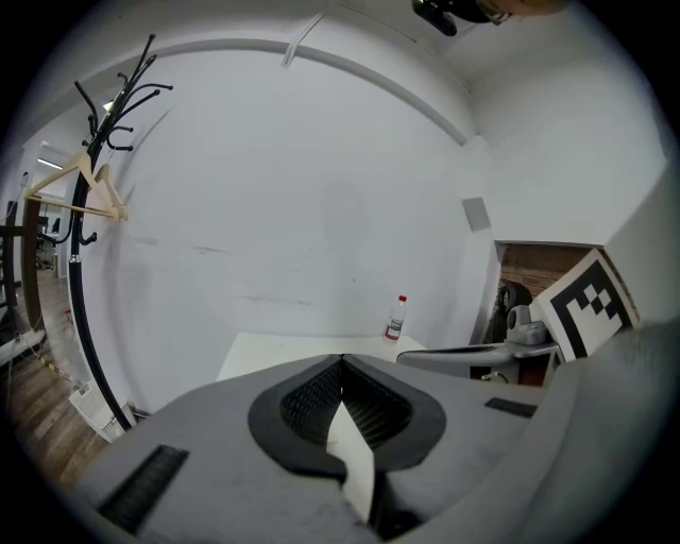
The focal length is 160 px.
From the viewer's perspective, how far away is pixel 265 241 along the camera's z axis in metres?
0.555

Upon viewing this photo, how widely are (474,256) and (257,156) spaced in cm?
133.0

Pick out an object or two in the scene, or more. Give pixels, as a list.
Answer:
- coat rack (107,116)

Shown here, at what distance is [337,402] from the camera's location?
0.094 meters

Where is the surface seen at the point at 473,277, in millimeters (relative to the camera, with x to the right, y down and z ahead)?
(879, 48, 888)

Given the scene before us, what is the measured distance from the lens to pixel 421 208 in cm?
76.6

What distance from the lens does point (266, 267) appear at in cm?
56.6

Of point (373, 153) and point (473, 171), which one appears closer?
point (373, 153)

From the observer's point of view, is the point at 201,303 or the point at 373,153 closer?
the point at 201,303

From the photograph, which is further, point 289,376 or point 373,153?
point 373,153

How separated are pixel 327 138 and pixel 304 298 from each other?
2.248ft

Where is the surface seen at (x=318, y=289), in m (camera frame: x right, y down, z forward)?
(-0.091, 0.076, 0.638)

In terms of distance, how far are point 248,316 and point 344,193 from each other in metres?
0.625

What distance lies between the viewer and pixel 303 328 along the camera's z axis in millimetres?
632

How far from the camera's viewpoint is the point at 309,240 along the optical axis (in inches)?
23.91

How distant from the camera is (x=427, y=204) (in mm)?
779

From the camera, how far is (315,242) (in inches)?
24.20

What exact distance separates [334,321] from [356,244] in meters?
0.342
